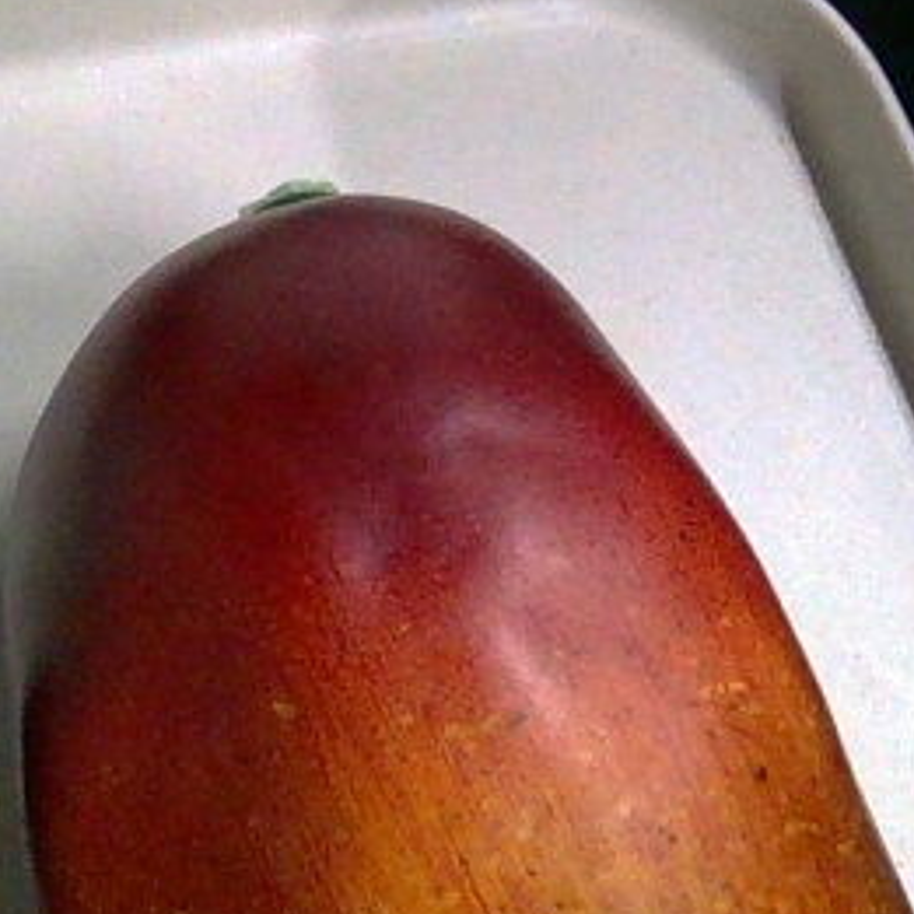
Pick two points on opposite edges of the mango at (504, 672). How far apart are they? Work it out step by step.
Actual span ≈ 5.6 cm
Edges: (15, 672), (810, 672)
Apparent span = 810 - 15 = 795 px
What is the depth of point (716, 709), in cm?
9.2
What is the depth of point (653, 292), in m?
0.167
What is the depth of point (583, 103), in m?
0.177
